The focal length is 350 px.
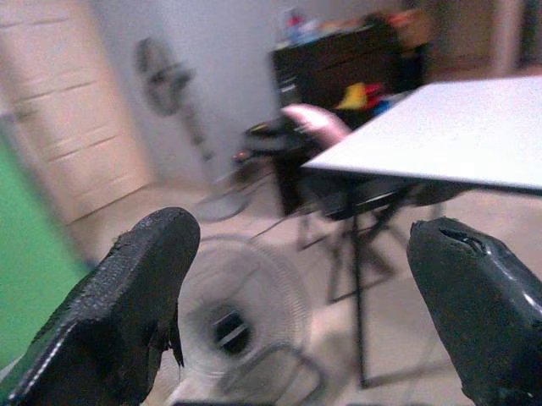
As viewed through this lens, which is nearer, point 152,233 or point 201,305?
point 152,233

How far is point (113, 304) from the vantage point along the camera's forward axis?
0.060 m

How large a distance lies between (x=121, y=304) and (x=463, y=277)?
71 mm

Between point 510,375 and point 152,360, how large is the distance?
0.069 meters

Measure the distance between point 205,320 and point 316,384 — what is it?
0.376m

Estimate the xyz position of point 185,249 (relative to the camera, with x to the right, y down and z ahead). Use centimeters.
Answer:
(-2.4, 1.2, 9.3)

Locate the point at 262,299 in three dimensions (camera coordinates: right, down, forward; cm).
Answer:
(-3.0, 25.0, 89.7)

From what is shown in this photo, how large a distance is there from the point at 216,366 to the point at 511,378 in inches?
32.36

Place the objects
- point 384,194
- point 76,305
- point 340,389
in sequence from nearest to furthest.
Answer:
point 76,305 < point 384,194 < point 340,389

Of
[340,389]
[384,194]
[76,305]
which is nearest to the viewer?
[76,305]

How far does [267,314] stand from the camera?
0.901 metres

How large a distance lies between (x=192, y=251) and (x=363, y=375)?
924 millimetres

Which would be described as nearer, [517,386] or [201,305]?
[517,386]

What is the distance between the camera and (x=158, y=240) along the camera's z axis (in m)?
0.077

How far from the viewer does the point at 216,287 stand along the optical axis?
2.815 feet

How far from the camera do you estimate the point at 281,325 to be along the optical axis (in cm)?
90.6

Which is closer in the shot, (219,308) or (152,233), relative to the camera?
(152,233)

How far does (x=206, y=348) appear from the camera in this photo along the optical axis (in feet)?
2.591

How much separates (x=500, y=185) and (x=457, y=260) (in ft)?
1.574

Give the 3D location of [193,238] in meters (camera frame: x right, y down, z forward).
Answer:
(-0.024, 0.010, 0.101)

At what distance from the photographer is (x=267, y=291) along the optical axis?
2.968 ft

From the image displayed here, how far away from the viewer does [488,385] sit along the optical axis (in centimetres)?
6.7

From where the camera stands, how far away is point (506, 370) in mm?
63
